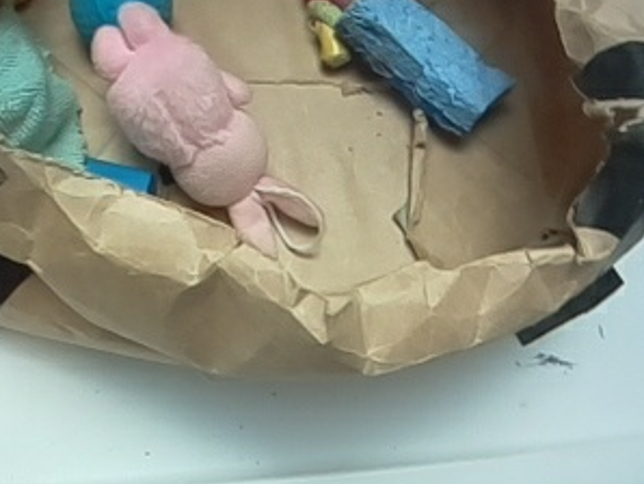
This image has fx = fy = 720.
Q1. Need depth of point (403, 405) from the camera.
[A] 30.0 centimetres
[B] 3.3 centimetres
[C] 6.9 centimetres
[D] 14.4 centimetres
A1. A

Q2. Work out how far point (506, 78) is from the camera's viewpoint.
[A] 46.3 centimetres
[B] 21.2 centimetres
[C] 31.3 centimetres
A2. C

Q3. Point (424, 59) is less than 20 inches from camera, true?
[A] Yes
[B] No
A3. A

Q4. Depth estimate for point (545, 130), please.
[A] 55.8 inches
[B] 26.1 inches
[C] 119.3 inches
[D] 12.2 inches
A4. D

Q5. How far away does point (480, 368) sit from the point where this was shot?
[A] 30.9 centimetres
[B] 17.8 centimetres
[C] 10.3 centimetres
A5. A

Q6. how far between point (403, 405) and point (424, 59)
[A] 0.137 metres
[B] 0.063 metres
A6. A

